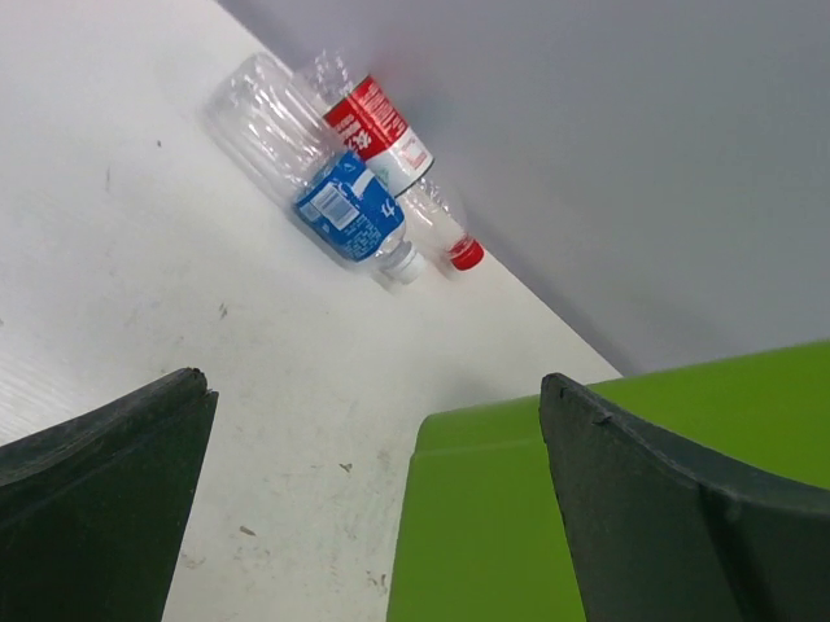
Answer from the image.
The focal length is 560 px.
Q1. In standard image coordinates, is the x value of the plastic bottle at (270, 128) less than half the image width?
A1. yes

Q2. Splitting the image with a vertical line between the plastic bottle at (270, 128) and the cap at (468, 252), is the cap at (468, 252) in the left or right part?
A2. right

Q3. If the camera pans left, does the tall lime-green plastic bin at (824, 411) leave the frame later or earlier than whatever is at the centre right now?
A3. earlier

Q4. If you read the image row by row starting at the top edge, which of the cap at (468, 252) or the plastic bottle at (270, 128) comes up first?
A4. the plastic bottle

